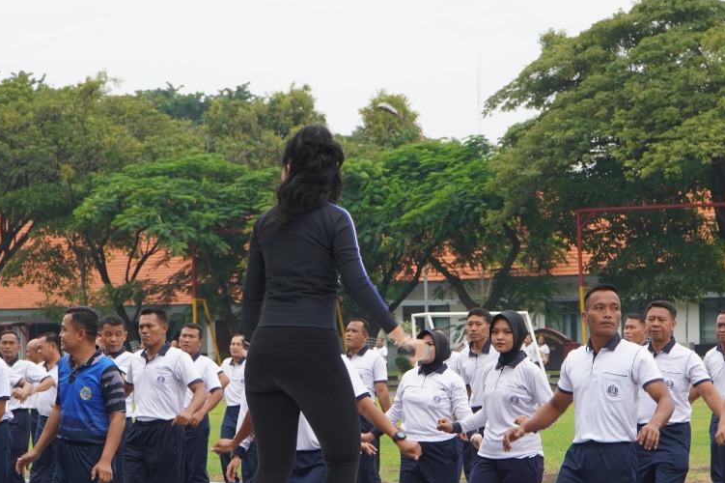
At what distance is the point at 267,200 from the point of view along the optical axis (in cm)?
4756

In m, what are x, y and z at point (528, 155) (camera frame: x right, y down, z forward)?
(4.40, -2.29, 45.03)

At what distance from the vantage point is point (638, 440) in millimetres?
10171

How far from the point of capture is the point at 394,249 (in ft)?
160

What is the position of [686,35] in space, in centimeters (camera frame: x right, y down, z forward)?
(833, -529, 4357)

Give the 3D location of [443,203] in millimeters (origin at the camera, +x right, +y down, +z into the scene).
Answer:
(2255, -1058, 47217)

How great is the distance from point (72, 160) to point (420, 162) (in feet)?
33.0

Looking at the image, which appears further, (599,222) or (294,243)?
(599,222)

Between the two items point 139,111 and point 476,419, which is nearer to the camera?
point 476,419

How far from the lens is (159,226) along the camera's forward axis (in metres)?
47.0

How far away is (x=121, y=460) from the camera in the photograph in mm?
13822

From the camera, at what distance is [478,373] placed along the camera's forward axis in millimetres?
14331

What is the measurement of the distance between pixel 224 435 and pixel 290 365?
43.5 feet

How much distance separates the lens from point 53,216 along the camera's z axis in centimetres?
4981

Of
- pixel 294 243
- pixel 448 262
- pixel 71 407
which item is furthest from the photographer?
pixel 448 262

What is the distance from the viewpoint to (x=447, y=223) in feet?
156

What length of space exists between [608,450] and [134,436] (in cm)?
532

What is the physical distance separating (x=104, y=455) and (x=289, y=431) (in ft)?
13.7

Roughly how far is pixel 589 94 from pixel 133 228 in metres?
12.9

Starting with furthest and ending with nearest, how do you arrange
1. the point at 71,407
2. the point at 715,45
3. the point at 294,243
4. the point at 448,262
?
the point at 448,262, the point at 715,45, the point at 71,407, the point at 294,243

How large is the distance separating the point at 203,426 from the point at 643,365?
8155 millimetres

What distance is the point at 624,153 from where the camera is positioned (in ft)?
142
